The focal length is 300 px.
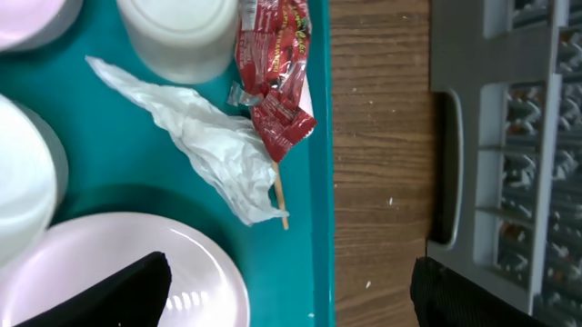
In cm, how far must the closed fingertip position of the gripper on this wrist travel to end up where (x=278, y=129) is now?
13.0

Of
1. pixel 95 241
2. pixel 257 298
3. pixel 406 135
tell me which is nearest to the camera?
pixel 95 241

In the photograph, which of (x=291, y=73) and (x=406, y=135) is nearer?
(x=291, y=73)

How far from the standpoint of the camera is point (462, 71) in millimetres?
254

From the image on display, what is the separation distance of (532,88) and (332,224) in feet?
0.596

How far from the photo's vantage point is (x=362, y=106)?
0.270 m

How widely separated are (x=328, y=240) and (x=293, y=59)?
0.514 ft

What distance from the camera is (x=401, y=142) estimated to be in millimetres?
287

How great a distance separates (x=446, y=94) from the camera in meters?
0.292

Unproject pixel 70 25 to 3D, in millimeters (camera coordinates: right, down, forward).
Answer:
(-148, -93, 195)

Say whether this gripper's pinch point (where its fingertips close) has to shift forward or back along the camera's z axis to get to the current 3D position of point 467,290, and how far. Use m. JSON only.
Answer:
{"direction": "back", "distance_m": 0.026}

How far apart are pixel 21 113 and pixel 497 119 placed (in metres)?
0.326

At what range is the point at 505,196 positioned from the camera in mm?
242

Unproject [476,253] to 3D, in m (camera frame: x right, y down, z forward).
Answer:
(0.171, 0.084, 0.273)

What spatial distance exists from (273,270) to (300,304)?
4.7cm

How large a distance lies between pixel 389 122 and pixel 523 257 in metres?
0.154

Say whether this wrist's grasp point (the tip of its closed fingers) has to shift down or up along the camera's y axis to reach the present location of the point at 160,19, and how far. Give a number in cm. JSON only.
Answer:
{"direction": "up", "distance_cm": 10.3}

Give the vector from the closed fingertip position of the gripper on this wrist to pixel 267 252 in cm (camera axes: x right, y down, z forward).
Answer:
(-2.1, 4.5, 16.8)

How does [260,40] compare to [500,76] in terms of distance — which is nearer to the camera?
[260,40]

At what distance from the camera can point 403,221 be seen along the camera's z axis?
0.991 ft

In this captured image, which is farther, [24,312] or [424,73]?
[424,73]

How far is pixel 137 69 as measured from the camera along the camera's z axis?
0.214 meters

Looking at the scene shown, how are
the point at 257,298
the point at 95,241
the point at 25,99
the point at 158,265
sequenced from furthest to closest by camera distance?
the point at 257,298, the point at 95,241, the point at 25,99, the point at 158,265

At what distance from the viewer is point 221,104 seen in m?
0.233

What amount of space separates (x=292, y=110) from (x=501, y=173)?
7.13 inches

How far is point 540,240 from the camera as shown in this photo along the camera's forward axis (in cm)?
21.7

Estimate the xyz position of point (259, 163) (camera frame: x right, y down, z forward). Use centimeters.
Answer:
(-2.4, -0.1, 22.0)
